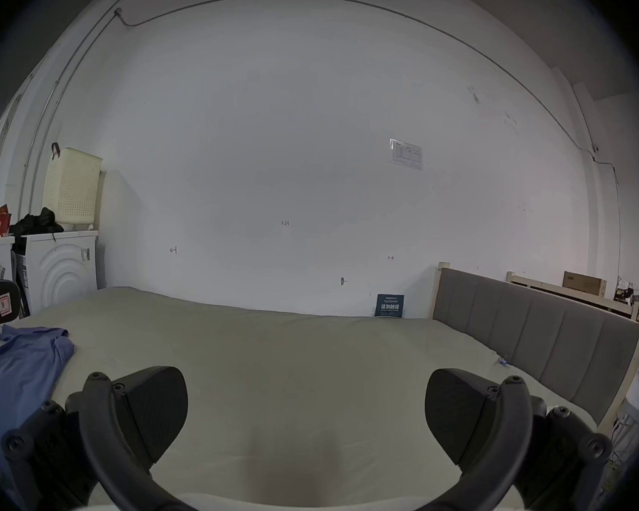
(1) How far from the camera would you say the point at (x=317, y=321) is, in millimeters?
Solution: Looking through the camera, the point at (x=317, y=321) is about 1007 millimeters away.
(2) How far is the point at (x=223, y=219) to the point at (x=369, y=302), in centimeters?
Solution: The 3D distance between the point at (x=223, y=219) and the point at (x=369, y=302) comes to 93.7 centimeters.
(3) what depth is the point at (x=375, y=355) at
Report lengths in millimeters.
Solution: The point at (x=375, y=355) appears at a camera distance of 690 millimeters.
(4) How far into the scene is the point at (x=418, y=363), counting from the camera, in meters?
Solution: Seen from the camera, the point at (x=418, y=363) lies at a depth of 0.632 meters.
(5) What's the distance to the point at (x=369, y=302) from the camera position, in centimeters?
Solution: The z-distance from the camera to the point at (x=369, y=302) is 120.1 centimeters.
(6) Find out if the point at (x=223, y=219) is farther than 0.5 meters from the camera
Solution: yep
